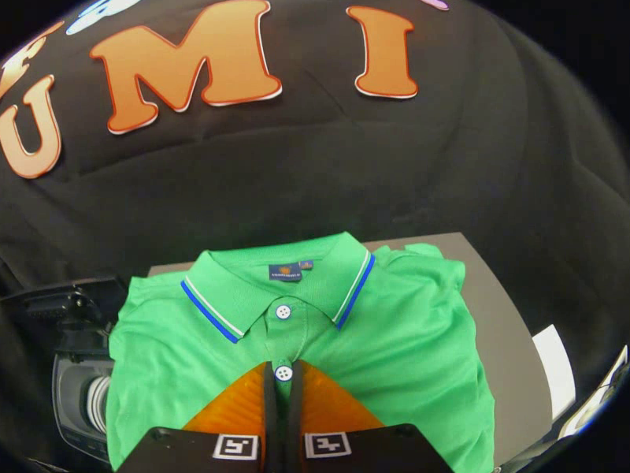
(1) Is point column 223, row 438 or the black cloth wall at column 284, row 169 the nearer one?
Options: the black cloth wall at column 284, row 169 | point column 223, row 438
Solution: point column 223, row 438
(2) which is deeper point column 500, row 262 or point column 453, row 128
Options: point column 500, row 262 | point column 453, row 128
Solution: point column 500, row 262
(3) Say whether point column 216, row 222 is located less than 1 m from the camera that shot this.
Options: No | Yes
Solution: Yes
(4) how far is point column 223, row 438 from the black cloth wall at column 284, row 169 in real life
Options: 0.283 m | 0.567 m | 0.142 m | 0.071 m
Solution: 0.567 m
(5) Determine the distance from point column 153, row 359 to point column 453, row 128.
Options: 2.759 m | 0.781 m | 1.468 m | 0.415 m
Solution: 0.781 m
